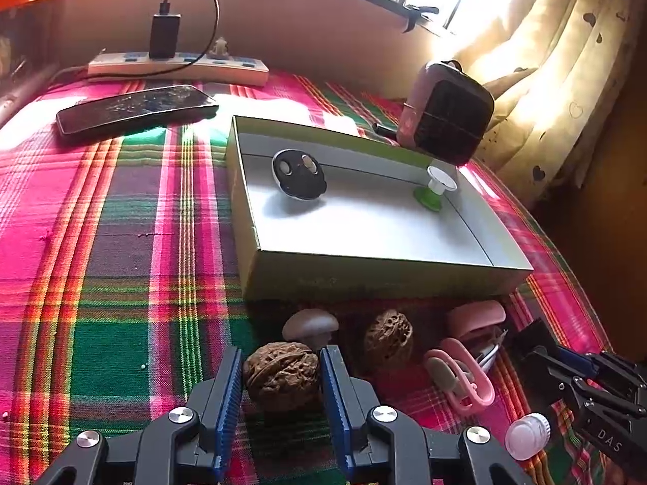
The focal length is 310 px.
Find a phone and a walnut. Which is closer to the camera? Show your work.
Phone: pixel (112, 116), depth ≈ 22.6 cm
Walnut: pixel (281, 373), depth ≈ 11.1 cm
Depths: 11.1 < 22.6
Answer: walnut
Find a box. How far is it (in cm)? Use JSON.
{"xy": [363, 240], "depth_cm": 21.3}
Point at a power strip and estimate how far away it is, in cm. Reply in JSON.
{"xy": [225, 70], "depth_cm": 35.6}
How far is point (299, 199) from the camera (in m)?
0.213
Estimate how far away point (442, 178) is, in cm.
25.7
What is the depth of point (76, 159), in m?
0.195
